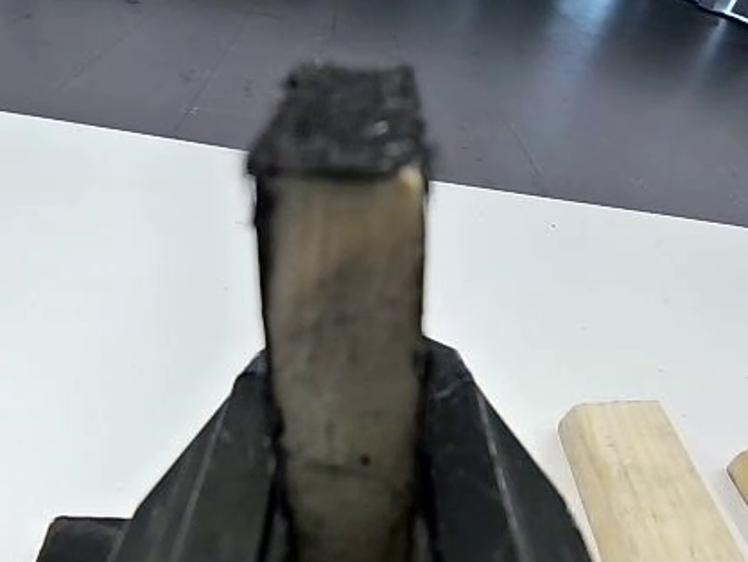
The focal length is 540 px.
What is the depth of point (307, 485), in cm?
6.0
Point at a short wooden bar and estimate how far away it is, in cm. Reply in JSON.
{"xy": [341, 275], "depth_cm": 5.0}
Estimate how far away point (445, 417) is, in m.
0.067
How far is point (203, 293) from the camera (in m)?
0.247
